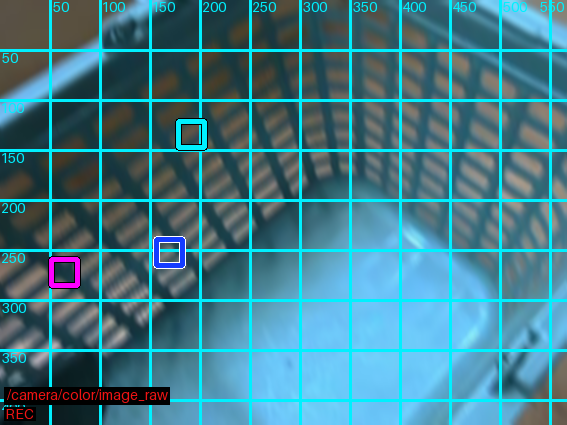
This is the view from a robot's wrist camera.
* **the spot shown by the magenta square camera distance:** 40.5 cm
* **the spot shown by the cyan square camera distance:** 40.8 cm
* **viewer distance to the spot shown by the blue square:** 46.7 cm
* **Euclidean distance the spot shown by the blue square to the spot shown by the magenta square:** 8.8 cm
